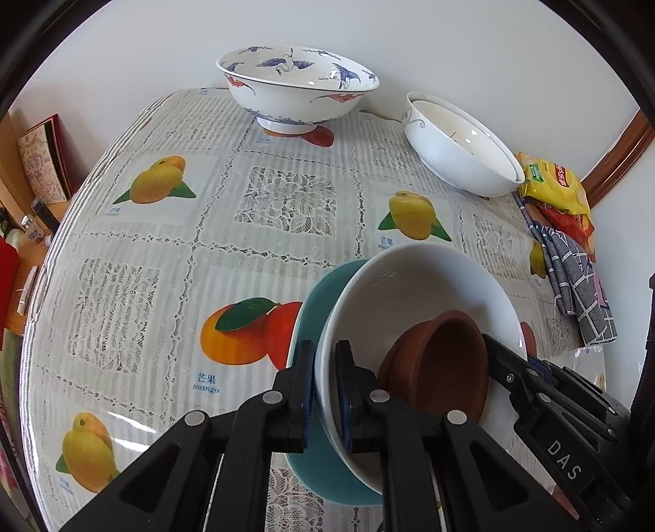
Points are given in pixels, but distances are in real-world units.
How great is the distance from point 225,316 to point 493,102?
0.519 metres

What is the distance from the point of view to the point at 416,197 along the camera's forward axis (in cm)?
24.0

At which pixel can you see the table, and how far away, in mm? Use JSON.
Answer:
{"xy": [163, 254], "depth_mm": 158}

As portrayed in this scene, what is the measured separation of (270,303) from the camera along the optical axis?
0.165m

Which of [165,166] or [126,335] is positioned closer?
[126,335]

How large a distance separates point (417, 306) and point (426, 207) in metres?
0.145

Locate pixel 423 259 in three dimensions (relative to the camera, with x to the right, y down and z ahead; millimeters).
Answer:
(49, -13, 118)

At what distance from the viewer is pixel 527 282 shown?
0.247 m

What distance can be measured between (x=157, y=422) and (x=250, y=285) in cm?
11.3

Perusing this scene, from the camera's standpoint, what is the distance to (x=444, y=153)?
0.224m

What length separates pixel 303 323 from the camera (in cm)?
12.5

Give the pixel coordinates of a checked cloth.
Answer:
(581, 295)

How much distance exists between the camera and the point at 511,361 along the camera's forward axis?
0.103 m

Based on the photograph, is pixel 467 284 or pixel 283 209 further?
pixel 283 209

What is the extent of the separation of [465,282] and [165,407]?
19.2cm

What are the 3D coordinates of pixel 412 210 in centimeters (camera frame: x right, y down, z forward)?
(8.6, -7.2, 22.7)

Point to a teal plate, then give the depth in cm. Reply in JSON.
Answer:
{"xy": [323, 295], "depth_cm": 13.6}

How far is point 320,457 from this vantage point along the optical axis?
0.320 ft

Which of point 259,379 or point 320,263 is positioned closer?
point 259,379

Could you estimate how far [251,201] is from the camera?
194 millimetres

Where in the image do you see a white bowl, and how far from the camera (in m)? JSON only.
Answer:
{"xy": [409, 295], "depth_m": 0.128}
